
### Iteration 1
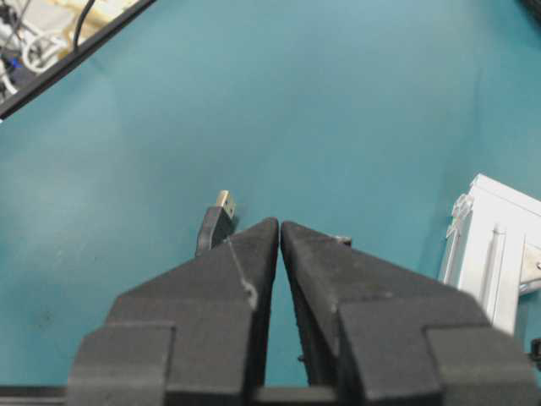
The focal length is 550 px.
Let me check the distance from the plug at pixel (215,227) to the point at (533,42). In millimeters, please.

356 millimeters.

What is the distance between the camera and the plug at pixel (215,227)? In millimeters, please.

251 millimeters.

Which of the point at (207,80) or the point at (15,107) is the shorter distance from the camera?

The point at (15,107).


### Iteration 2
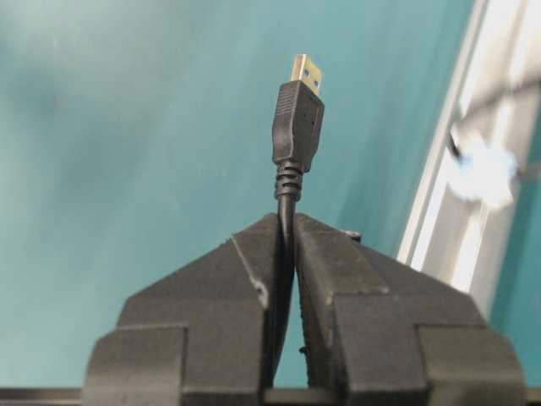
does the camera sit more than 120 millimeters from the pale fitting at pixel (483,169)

Yes.


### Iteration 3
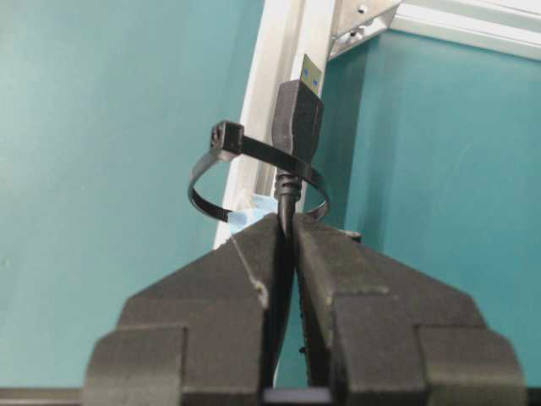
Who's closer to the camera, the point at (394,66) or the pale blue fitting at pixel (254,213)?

The pale blue fitting at pixel (254,213).

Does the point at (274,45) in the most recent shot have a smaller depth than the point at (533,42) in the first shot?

Yes.

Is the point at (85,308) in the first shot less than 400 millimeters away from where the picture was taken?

Yes.

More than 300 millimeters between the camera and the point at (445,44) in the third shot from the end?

Yes.

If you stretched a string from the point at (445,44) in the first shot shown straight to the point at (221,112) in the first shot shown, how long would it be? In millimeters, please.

208 millimeters.

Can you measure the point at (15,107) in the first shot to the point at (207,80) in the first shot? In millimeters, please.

112 millimeters.

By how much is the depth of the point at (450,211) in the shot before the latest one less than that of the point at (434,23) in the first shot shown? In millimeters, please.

245 millimeters.

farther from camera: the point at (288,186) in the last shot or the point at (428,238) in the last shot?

The point at (428,238) in the last shot.

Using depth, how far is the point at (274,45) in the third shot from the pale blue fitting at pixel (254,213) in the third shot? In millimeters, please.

80 millimeters.

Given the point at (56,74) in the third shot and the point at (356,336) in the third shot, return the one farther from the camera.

The point at (56,74) in the third shot.

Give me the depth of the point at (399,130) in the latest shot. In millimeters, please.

243 millimeters.

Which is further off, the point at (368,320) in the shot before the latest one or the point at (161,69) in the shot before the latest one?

The point at (161,69) in the shot before the latest one.

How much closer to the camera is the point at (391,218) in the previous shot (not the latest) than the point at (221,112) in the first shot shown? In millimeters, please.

108 millimeters.

